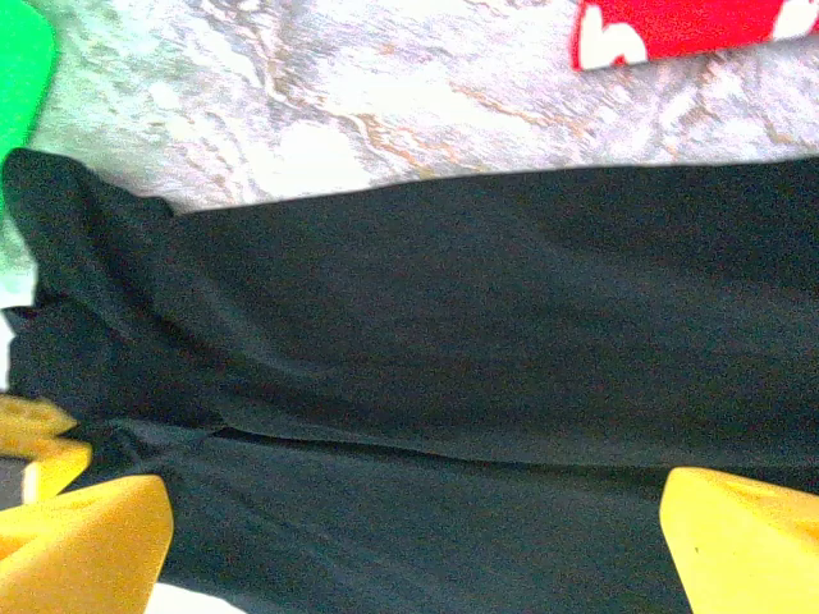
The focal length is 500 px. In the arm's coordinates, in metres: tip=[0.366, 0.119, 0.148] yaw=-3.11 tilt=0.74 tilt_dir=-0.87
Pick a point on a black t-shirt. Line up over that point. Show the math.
Black t-shirt: pixel (448, 333)
Going straight down, the gripper lands at: (571, 423)
Offset right in the picture ≈ -0.054 m
Offset up in the picture ≈ 0.041 m
Picture right, in the arm's axes = (cos(yaw), sin(yaw)) = (cos(-3.11), sin(-3.11)) = (-1.000, -0.032)
Picture up, in the arm's axes = (-sin(yaw), cos(yaw)) = (0.032, -1.000)
Move = offset right × picture right + offset up × picture up = -0.054 × (-1.000, -0.032) + 0.041 × (0.032, -1.000) = (0.055, -0.039) m
New position = tip + move = (0.366, 0.119) + (0.055, -0.039) = (0.421, 0.080) m
Length of the move = √(0.055² + (-0.039)²) = 0.067 m
Lined up already (within 0.02 m)? 0.067 ≥ 0.02, so no
